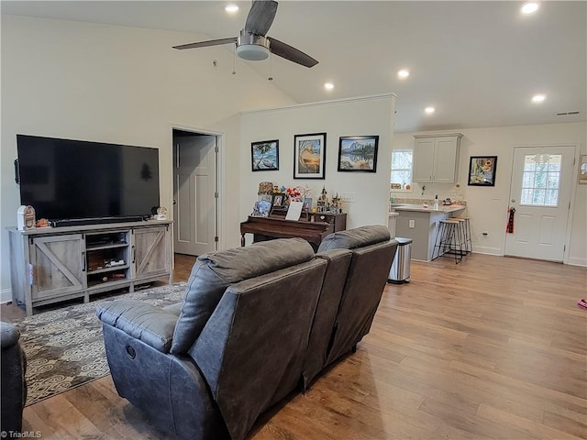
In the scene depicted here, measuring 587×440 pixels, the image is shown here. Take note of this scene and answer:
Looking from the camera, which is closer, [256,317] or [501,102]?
[256,317]

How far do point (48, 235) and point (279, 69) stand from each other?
402 centimetres

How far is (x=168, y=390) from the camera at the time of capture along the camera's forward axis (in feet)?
5.14

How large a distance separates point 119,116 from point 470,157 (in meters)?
6.13

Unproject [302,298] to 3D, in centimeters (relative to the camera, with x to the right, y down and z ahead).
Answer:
(4, 38, 169)

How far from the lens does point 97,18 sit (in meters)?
3.73

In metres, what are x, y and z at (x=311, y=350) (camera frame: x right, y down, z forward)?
(0.11, 0.78, 2.09)

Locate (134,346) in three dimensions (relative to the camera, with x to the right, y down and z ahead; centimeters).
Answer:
(-76, 61, 167)

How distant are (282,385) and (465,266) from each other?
188 inches

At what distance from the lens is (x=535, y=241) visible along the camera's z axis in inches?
250

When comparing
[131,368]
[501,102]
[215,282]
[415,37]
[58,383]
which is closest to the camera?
[215,282]

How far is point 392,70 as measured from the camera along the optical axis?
498 centimetres

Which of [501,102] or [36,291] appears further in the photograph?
[501,102]

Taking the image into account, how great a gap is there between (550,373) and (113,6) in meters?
4.94

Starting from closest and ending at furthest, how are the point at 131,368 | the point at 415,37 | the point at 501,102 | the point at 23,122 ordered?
1. the point at 131,368
2. the point at 23,122
3. the point at 415,37
4. the point at 501,102

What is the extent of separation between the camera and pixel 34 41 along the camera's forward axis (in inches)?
135

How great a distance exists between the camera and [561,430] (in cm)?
186

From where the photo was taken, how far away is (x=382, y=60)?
15.6ft

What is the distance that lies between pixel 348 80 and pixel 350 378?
4551mm

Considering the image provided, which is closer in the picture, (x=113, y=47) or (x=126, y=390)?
(x=126, y=390)

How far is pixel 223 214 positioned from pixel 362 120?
262 cm

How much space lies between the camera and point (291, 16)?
3941 millimetres

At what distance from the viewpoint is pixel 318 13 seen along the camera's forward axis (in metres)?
3.86
